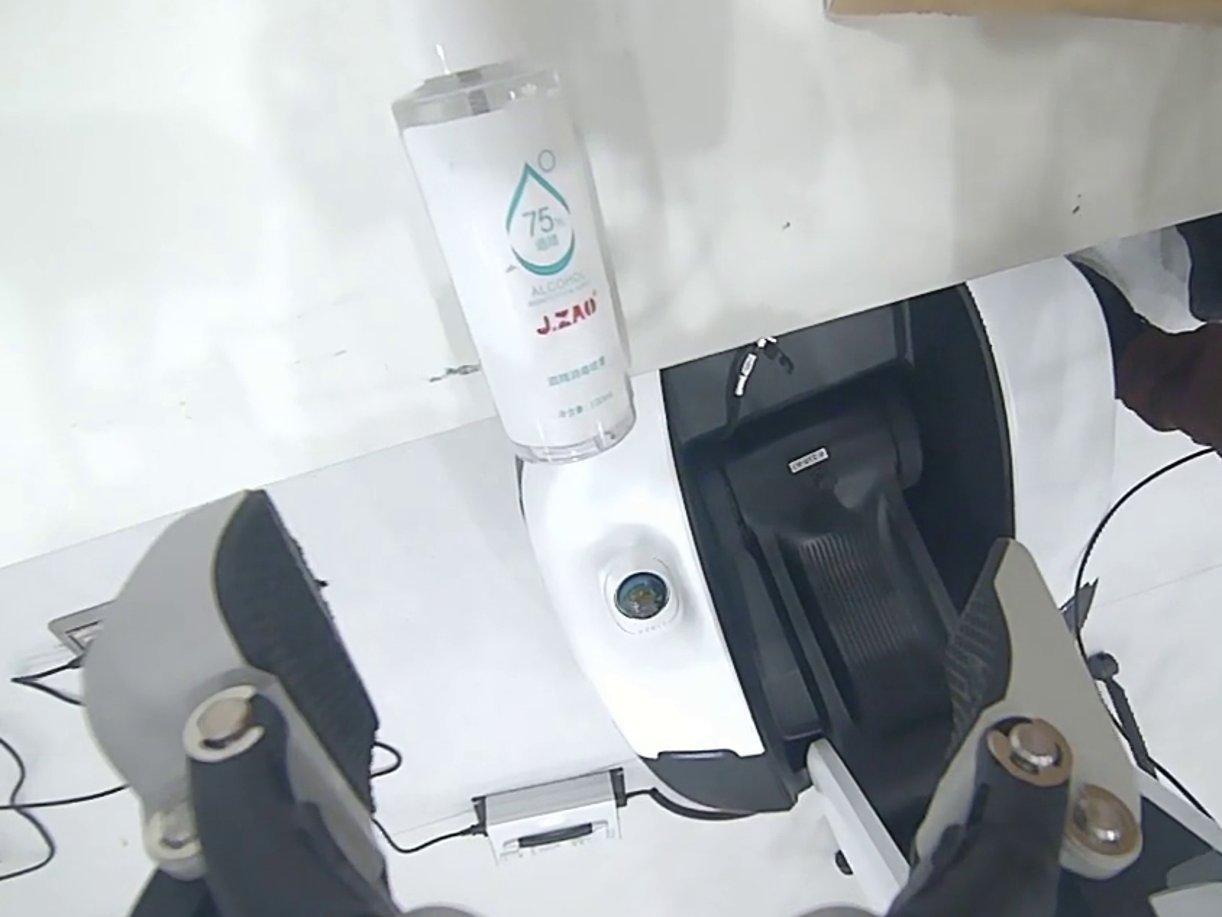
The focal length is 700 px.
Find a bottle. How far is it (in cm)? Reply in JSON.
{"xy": [488, 132], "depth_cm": 14.5}
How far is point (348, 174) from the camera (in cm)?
17.7
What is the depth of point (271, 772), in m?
0.077
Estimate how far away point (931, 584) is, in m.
0.720
